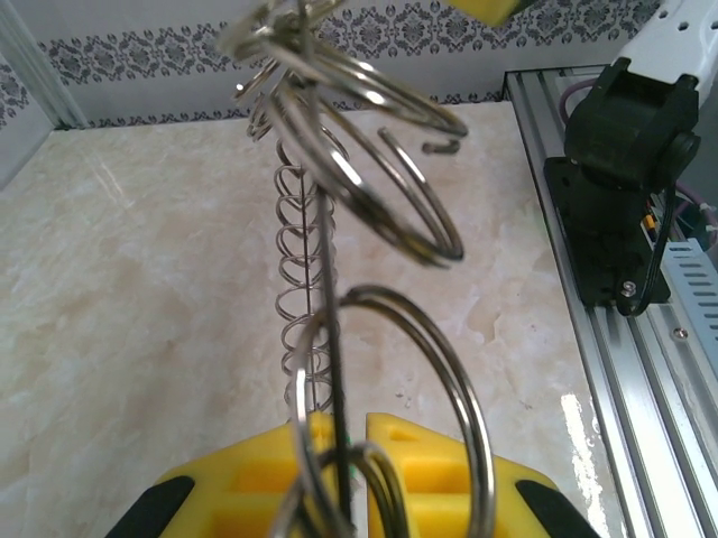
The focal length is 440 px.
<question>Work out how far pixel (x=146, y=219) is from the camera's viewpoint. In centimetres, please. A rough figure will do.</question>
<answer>~53 cm.</answer>
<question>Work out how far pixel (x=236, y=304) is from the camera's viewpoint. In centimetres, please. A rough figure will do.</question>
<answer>~43 cm.</answer>
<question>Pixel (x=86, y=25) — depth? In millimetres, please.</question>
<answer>~645 mm.</answer>
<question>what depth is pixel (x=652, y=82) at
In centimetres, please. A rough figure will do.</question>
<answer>~31 cm.</answer>
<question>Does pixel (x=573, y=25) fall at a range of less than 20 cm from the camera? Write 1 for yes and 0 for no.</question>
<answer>0</answer>
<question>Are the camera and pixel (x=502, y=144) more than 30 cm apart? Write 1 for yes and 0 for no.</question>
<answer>1</answer>
